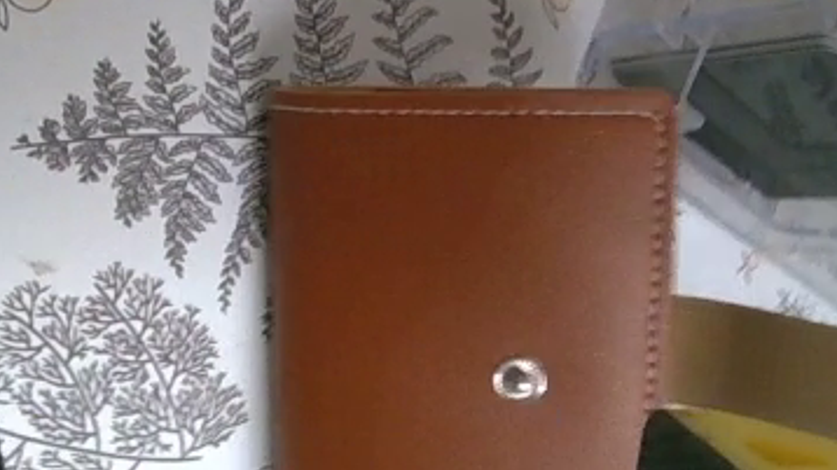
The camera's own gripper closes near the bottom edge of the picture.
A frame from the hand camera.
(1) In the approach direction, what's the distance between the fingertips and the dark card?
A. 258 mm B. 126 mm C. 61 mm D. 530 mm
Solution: B
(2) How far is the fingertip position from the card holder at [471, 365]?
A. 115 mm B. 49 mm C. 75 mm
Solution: C
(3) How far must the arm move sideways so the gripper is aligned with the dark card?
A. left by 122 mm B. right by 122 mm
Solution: B
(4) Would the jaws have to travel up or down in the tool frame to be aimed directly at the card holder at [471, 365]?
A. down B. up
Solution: A
